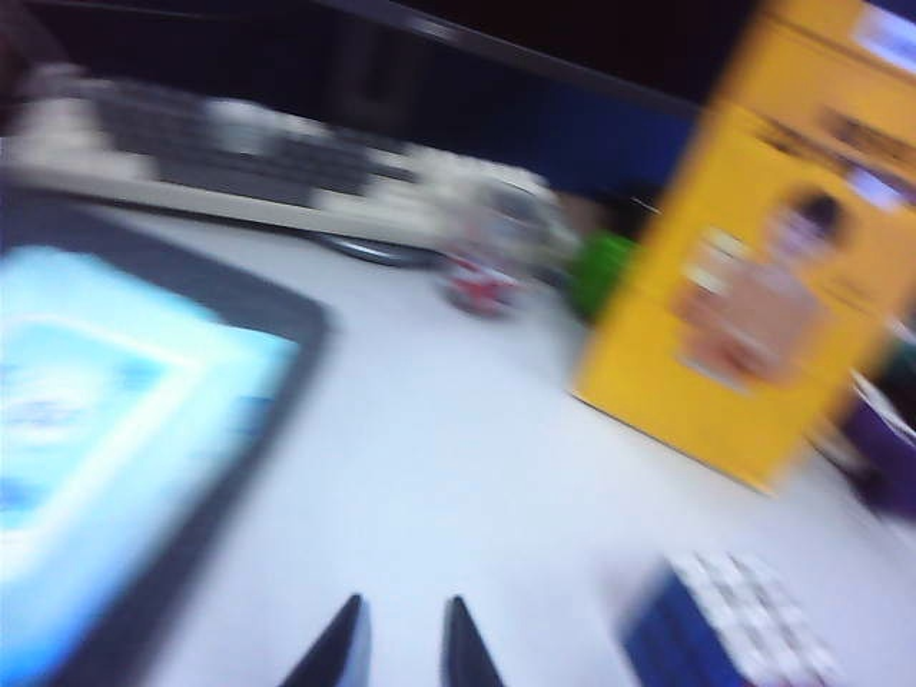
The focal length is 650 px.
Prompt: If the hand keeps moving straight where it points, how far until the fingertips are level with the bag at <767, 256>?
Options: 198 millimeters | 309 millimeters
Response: 309 millimeters

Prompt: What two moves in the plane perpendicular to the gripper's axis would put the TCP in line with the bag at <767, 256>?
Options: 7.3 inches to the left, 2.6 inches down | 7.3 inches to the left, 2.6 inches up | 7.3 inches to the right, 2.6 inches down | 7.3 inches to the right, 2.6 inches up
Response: 7.3 inches to the right, 2.6 inches down

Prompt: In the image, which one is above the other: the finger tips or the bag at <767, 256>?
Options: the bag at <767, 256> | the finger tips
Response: the bag at <767, 256>

